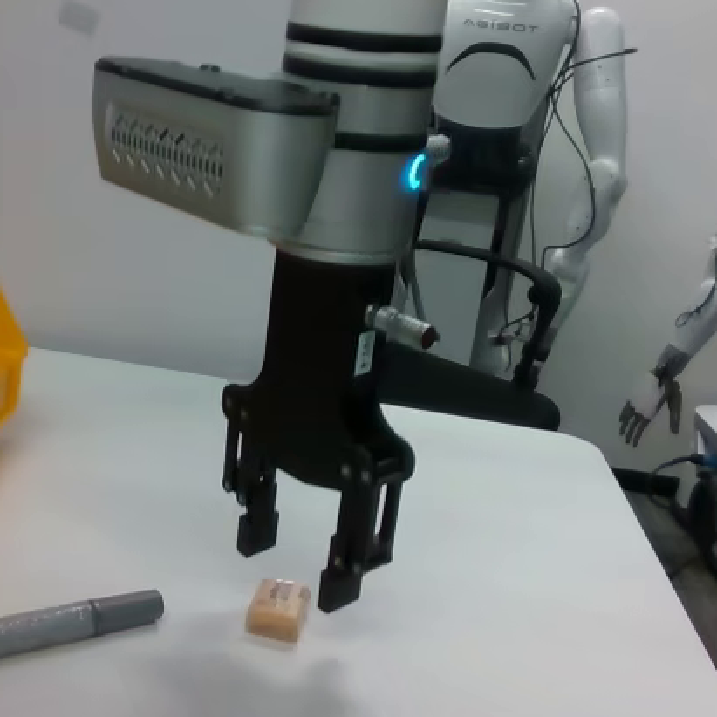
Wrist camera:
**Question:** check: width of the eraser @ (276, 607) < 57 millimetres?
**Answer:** yes

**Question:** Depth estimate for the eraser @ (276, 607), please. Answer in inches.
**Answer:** I'd say 18.0 inches.

